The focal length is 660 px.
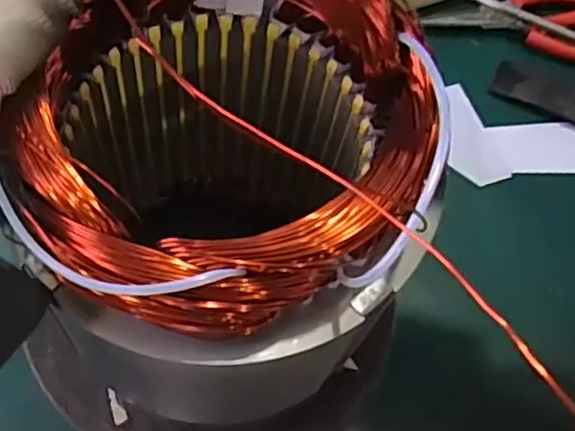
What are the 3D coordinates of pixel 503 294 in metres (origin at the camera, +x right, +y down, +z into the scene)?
(0.116, 0.045, 0.384)

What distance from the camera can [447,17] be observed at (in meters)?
0.462

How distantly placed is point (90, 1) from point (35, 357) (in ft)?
0.591

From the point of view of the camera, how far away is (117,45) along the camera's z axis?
0.814ft

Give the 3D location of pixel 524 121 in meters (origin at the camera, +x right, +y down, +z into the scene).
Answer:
(0.137, -0.052, 0.430)

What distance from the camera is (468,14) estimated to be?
0.462 m

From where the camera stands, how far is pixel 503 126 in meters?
0.429

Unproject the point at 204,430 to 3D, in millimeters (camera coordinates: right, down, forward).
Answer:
(-41, 106, 315)

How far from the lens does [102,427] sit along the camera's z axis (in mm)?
308

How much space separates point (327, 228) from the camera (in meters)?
0.191

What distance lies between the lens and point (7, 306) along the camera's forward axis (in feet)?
0.624

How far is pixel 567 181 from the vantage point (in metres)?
0.420

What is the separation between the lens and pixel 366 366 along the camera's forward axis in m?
0.341
